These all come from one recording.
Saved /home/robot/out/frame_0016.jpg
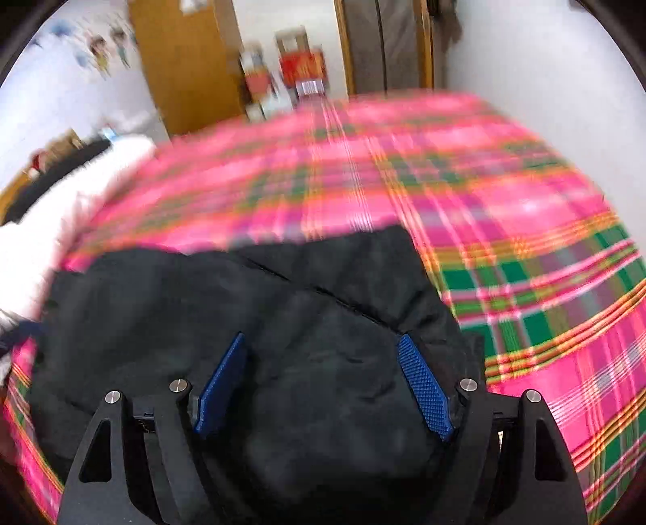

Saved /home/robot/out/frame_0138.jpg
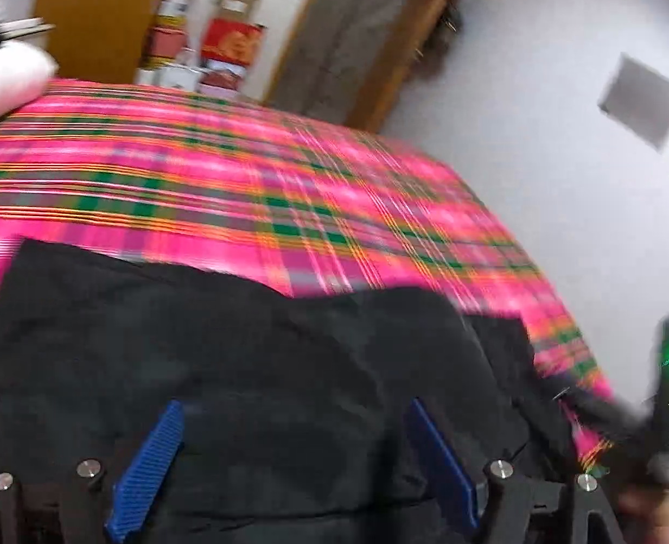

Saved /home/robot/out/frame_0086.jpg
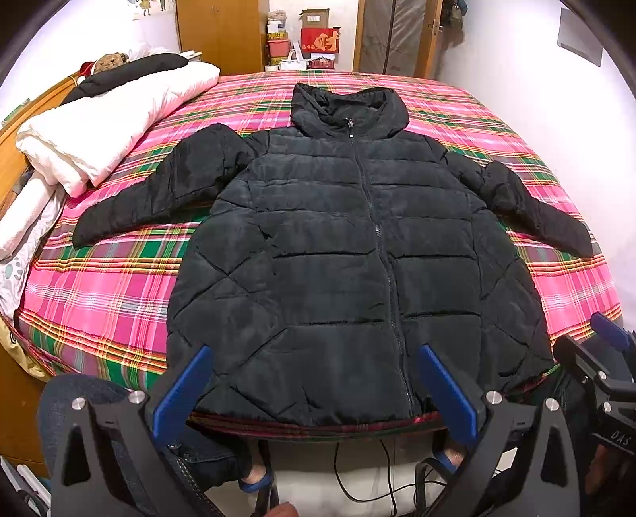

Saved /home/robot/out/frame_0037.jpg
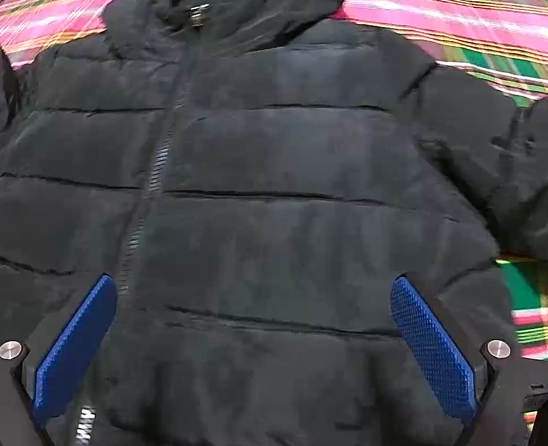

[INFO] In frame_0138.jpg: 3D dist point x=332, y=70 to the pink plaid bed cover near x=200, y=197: 273 cm
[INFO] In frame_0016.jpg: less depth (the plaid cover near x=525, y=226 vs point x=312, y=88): the plaid cover near x=525, y=226
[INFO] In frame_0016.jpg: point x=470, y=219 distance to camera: 29 cm
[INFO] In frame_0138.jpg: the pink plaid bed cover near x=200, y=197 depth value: 44 cm
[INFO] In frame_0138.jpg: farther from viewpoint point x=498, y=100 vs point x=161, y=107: point x=498, y=100
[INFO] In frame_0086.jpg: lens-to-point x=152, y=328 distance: 26 cm
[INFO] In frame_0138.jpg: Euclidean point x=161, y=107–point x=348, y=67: 246 cm
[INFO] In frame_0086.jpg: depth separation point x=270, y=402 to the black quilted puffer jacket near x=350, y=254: 9 cm
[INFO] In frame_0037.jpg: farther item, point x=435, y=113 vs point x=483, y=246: point x=435, y=113
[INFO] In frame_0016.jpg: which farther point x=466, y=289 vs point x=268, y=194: point x=268, y=194
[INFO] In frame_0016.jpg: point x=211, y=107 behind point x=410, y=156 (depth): 122 cm
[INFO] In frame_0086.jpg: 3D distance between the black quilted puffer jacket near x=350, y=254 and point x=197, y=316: 19 cm
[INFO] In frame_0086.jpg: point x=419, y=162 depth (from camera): 41 cm
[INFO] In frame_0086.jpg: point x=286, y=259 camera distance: 28 cm
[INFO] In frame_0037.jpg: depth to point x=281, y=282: 19 cm
